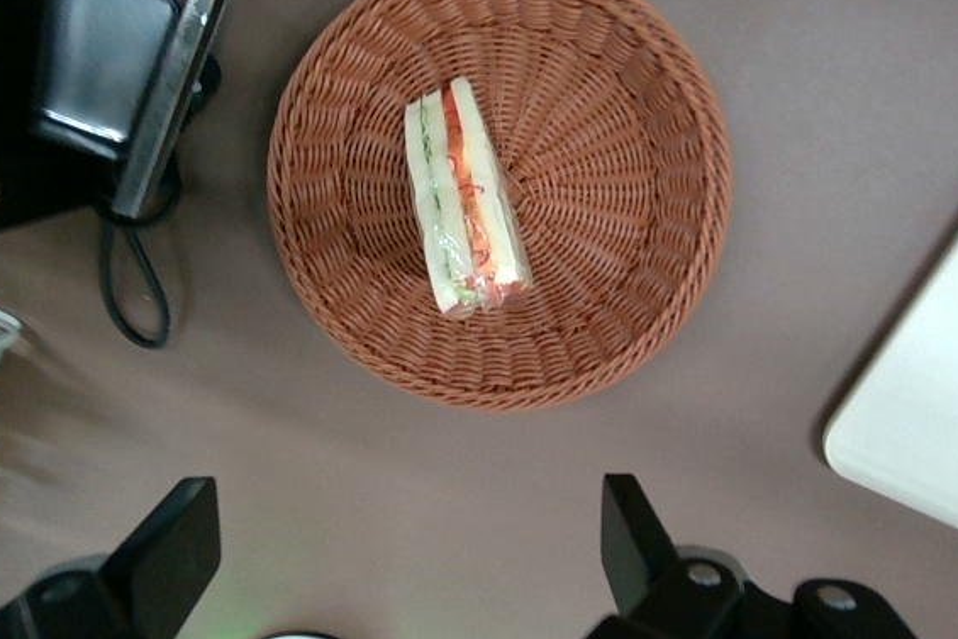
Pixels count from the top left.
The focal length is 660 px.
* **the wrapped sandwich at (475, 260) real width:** 5 cm
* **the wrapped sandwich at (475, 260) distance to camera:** 36 cm
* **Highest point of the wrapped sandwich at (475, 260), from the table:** 13 cm
